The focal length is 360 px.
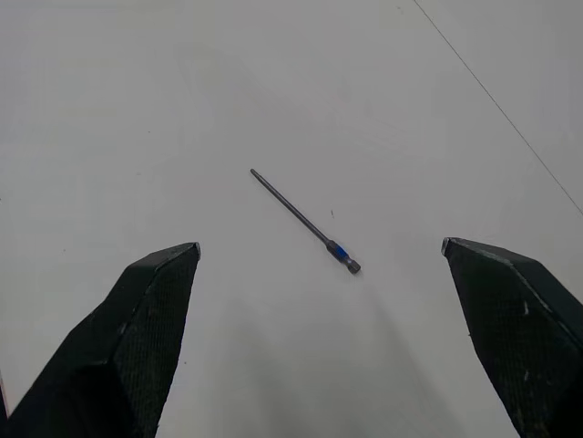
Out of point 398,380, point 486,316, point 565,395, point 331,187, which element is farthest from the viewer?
point 331,187

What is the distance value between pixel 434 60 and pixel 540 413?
1.074 feet

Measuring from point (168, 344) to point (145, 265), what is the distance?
0.059 ft

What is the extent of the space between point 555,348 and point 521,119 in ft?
1.034

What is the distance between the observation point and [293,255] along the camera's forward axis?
0.713 ft

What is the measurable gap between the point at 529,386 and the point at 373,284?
0.491 ft

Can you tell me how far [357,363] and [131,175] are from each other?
173 mm

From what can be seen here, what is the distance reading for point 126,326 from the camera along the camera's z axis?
0.061 m

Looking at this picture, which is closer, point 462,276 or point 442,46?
point 462,276

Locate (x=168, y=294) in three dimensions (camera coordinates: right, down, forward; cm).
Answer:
(-2.6, 1.7, 7.8)

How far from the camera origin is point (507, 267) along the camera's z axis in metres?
0.073

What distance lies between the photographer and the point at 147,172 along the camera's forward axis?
225 mm

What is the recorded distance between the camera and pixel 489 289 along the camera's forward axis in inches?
3.15

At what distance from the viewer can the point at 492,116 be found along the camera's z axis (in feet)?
1.005

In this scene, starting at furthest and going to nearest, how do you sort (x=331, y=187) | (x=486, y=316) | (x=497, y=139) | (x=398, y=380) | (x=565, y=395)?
1. (x=497, y=139)
2. (x=331, y=187)
3. (x=398, y=380)
4. (x=486, y=316)
5. (x=565, y=395)

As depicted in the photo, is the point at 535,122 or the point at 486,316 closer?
the point at 486,316

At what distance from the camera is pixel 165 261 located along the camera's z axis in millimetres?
80

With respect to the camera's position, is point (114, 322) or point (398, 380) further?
point (398, 380)

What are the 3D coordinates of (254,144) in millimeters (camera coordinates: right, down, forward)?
(-23, -51, 247)

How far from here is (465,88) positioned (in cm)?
31.6

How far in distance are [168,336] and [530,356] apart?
0.072m

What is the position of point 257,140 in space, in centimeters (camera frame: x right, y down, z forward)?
(-2.1, -5.4, 24.8)

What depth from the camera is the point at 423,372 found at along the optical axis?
0.190 meters
